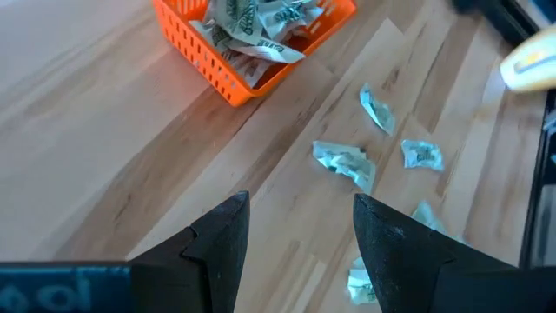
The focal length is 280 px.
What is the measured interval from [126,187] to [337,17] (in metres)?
0.237

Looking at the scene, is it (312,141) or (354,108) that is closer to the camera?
(312,141)

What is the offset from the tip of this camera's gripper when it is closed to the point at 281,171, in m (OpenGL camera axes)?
(-0.009, 0.008, -0.140)

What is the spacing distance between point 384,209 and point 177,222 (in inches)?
6.34

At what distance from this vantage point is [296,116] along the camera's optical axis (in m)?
0.272

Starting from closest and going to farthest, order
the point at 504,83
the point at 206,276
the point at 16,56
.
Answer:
the point at 206,276 → the point at 16,56 → the point at 504,83

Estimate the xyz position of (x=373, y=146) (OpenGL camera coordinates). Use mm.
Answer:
(100, 14, -301)

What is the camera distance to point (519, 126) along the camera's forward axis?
17.10 inches

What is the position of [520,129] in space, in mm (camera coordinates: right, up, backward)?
(377, 47, -435)

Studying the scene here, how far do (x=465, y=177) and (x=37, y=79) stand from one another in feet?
1.428

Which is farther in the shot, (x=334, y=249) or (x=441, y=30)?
(x=441, y=30)

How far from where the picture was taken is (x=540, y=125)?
1.514 ft

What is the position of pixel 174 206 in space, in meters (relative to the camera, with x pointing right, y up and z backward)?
(-0.078, -0.035, -0.207)

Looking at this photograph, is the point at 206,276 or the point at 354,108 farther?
the point at 354,108

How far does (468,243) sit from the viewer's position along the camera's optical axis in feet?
1.049

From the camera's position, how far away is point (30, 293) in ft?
0.115

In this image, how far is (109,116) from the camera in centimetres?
20.5

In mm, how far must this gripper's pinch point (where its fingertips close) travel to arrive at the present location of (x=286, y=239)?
134

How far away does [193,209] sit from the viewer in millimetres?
211

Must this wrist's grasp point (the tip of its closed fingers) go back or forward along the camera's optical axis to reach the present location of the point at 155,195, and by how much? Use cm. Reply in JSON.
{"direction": "forward", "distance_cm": 9.4}

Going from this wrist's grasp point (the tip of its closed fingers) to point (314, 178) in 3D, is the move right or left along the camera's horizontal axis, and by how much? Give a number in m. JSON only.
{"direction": "right", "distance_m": 0.021}

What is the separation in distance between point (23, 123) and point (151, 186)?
0.089 metres

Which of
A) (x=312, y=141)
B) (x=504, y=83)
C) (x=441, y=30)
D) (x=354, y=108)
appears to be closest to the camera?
(x=312, y=141)

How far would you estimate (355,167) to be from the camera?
0.880 feet

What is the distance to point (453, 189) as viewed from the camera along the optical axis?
1.096 ft

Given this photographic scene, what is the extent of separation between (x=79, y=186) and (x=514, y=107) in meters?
0.582

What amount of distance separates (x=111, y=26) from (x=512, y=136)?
530 millimetres
